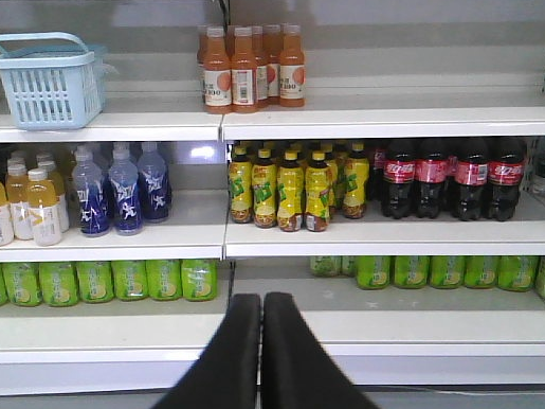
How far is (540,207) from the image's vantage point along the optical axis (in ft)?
4.828

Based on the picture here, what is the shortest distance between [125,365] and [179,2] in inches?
37.75

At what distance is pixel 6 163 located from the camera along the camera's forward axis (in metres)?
1.330

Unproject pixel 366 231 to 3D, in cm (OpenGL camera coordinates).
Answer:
(23.9, -6.9, -134.3)

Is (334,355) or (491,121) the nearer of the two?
(491,121)

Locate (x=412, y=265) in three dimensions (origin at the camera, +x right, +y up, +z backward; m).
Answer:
(0.395, -0.173, -1.498)

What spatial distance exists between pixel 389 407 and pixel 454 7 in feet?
3.464

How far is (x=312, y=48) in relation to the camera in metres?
1.449

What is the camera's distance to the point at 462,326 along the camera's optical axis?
1.388 meters

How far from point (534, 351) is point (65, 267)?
1.237 meters

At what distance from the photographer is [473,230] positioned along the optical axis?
4.414ft

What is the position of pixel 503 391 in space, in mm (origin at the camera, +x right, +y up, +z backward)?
(605, -491, -1402)

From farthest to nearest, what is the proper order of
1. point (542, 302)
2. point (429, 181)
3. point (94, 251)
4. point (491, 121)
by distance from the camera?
1. point (542, 302)
2. point (429, 181)
3. point (94, 251)
4. point (491, 121)

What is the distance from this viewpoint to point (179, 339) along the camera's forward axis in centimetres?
135.0

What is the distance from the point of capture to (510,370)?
1.372 metres

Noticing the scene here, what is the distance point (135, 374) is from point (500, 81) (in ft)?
4.150

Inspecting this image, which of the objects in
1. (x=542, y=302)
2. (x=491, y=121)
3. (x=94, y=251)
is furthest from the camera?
(x=542, y=302)

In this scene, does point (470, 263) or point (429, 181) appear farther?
point (470, 263)

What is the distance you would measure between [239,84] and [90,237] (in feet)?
1.751

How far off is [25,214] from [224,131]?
53.7 cm

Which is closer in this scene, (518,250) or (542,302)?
(518,250)

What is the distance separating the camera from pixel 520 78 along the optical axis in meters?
1.473

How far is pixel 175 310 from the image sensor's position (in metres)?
1.466
